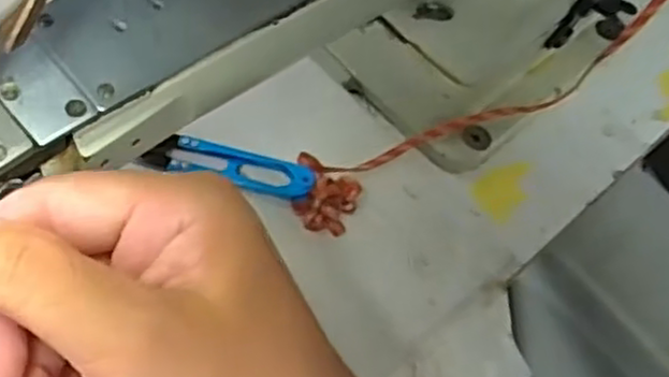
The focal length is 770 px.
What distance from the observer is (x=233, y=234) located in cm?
20.3

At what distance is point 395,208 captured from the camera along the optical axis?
384mm

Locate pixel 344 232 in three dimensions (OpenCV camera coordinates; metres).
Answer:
(0.003, 0.020, 0.375)

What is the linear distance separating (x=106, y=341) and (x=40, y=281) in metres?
0.021

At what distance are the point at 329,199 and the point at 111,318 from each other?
196 mm

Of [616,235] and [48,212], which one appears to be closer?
[48,212]

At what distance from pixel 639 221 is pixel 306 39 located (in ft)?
1.557

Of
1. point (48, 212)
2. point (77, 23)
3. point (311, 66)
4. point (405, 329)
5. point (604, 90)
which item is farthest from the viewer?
point (604, 90)

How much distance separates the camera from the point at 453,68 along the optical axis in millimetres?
376

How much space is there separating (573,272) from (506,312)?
0.272 meters

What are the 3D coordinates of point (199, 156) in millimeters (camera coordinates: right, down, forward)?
(-67, -16, 375)

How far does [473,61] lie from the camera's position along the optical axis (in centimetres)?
36.6

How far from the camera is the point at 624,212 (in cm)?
67.1

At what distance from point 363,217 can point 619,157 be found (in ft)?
0.541

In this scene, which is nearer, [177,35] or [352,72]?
[177,35]

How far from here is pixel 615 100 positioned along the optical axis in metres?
0.469

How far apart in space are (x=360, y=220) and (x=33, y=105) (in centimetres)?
19.0

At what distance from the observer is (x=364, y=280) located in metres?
0.367

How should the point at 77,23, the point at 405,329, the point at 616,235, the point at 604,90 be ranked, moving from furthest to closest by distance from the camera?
the point at 616,235 > the point at 604,90 > the point at 405,329 > the point at 77,23

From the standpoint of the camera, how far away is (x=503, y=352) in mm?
407

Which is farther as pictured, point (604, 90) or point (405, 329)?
point (604, 90)

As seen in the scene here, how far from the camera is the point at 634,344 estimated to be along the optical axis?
649 mm

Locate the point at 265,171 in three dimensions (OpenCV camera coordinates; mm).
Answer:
(-35, -9, 380)
